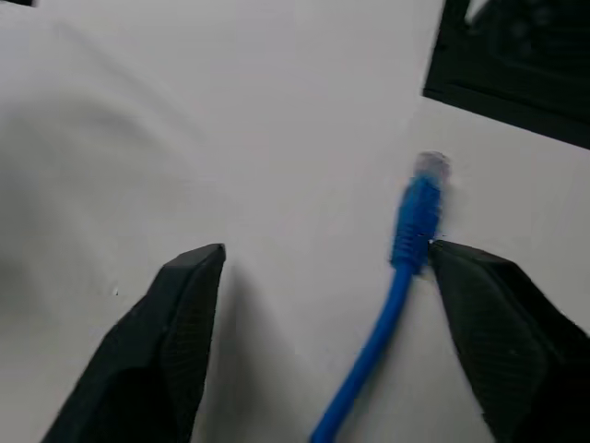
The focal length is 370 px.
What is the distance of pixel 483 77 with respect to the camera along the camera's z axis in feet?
0.492

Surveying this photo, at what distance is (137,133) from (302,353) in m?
0.126

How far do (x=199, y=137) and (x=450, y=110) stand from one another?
11.4 centimetres

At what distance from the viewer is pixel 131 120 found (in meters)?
0.174

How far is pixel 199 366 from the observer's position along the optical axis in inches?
3.08

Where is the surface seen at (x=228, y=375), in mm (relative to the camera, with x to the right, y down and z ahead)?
(-17, 42, 100)

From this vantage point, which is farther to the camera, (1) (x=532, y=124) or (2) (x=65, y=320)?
(1) (x=532, y=124)

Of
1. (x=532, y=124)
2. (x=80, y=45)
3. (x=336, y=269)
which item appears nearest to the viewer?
(x=336, y=269)

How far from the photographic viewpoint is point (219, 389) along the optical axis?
0.321 feet

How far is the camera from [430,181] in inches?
5.04

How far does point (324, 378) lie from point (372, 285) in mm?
31

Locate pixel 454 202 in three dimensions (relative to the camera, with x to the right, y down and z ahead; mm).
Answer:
(58, -7, 128)

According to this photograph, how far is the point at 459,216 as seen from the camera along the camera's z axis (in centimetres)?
12.4

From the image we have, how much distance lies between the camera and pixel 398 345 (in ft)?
0.326

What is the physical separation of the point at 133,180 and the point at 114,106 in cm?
5.8

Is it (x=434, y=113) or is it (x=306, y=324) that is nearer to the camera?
(x=306, y=324)

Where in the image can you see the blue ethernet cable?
(383, 323)

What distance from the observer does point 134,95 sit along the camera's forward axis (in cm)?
18.6
